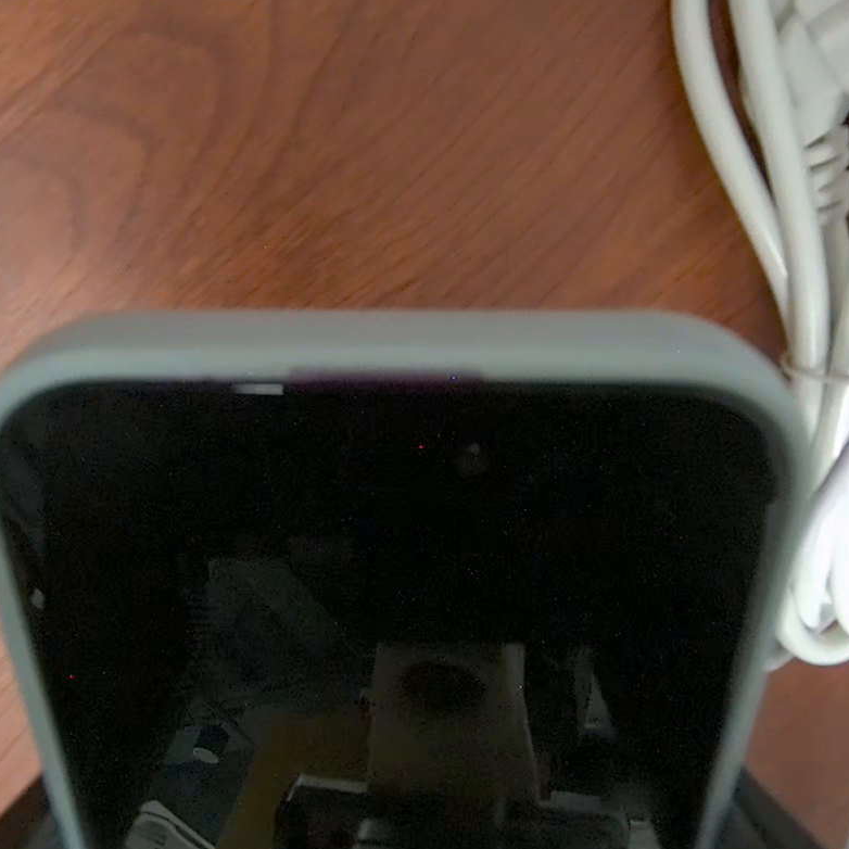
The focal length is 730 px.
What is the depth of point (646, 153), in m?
0.165
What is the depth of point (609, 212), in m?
0.167
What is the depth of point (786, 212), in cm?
15.6
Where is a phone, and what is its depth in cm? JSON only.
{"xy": [356, 776], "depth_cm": 8.4}
